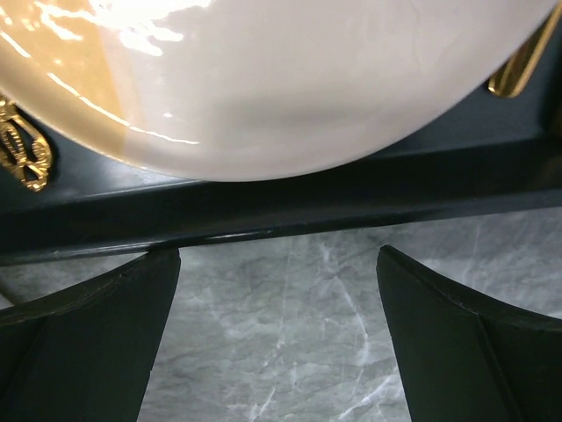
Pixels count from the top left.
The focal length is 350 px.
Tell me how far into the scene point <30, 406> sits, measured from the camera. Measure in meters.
about 0.070 m
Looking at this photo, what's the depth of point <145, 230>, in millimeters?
about 129 mm
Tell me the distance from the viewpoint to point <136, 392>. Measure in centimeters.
about 11.0 cm
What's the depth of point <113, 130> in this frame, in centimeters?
about 12.2 cm
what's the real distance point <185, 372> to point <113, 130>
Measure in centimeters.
about 15.2 cm
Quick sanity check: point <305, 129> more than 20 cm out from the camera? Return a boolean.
false
